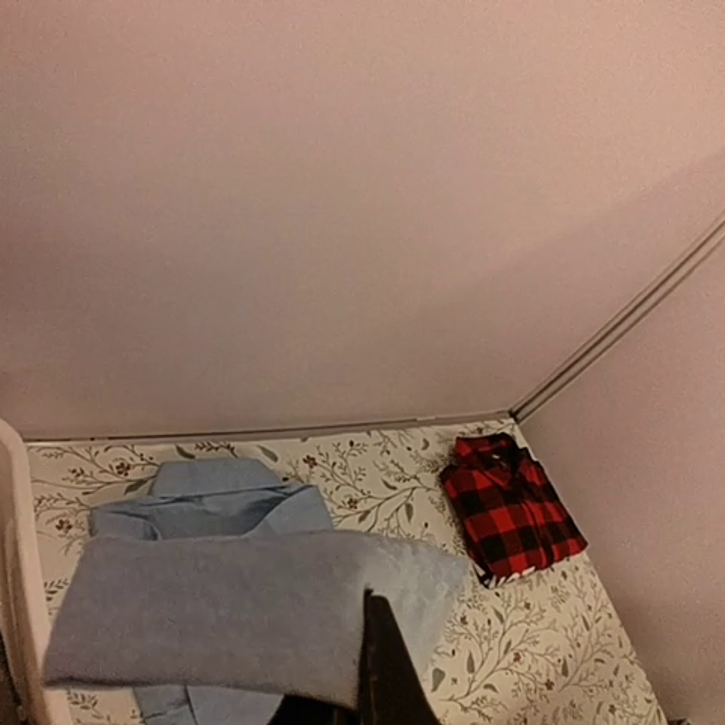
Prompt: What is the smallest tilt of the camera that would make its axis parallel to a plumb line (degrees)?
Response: 54

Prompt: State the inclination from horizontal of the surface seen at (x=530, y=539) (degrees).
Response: 6

